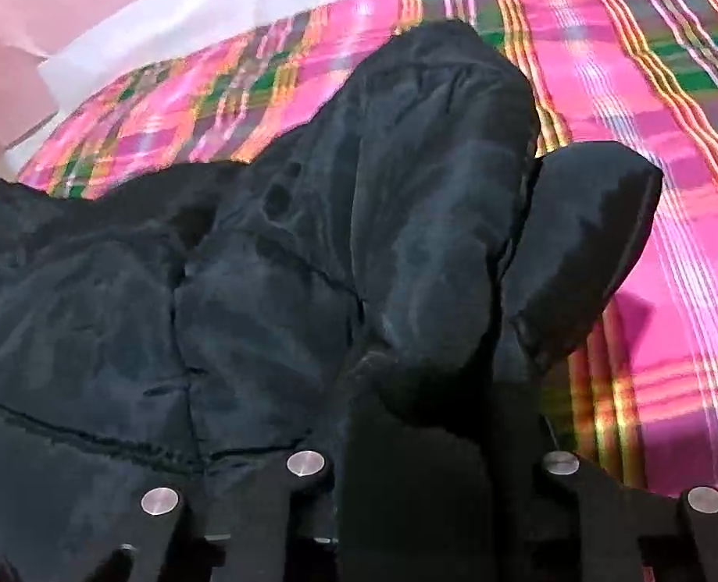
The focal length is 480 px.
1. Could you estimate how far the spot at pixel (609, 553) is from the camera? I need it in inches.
2.1 in
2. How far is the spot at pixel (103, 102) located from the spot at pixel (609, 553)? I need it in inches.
37.7 in
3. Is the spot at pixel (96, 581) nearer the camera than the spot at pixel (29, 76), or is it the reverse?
the spot at pixel (96, 581)
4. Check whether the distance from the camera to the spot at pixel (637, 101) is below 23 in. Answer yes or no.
yes
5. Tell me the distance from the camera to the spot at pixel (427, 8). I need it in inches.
22.2 in
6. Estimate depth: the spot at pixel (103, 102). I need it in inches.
30.0 in
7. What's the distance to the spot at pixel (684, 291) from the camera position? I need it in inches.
8.3 in
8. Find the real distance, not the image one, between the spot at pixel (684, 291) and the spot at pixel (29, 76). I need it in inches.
51.2 in
